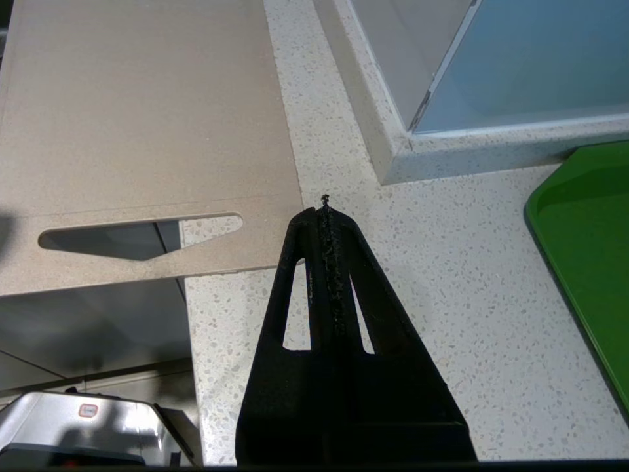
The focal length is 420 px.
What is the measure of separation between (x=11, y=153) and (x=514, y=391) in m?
0.427

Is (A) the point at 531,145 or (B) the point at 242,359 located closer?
(B) the point at 242,359

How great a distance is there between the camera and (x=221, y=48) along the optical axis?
16.10 inches

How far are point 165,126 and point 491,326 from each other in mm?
310

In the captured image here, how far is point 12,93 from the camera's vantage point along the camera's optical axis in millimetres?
349

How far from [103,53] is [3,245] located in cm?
20.6

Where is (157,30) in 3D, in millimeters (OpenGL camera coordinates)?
(-157, 205, -406)

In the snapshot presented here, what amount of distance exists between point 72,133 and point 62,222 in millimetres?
86

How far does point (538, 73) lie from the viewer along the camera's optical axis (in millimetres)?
312

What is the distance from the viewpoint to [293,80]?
40.7cm

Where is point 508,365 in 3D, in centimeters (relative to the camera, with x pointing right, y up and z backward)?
(13.8, -9.3, -31.0)

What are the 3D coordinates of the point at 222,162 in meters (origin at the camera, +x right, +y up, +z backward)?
(-0.079, 0.062, -0.351)

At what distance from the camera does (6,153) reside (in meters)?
0.323

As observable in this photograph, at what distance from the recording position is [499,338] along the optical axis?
1.047 ft

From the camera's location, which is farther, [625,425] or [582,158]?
[582,158]

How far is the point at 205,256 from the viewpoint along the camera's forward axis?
31.2cm

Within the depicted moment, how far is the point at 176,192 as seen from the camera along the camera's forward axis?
1.089 ft

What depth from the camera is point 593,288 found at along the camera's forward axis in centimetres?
35.0

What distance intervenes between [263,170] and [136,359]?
0.755 metres

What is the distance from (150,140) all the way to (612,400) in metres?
0.405
